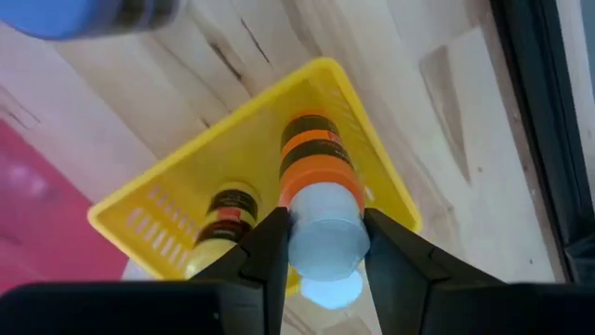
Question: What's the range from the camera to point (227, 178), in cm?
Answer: 21.2

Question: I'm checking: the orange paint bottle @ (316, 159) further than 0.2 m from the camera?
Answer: No.

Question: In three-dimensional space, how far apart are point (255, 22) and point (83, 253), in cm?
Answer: 22.3

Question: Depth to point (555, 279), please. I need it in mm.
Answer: 273

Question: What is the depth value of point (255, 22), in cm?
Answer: 17.2

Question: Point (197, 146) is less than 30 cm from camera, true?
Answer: Yes.

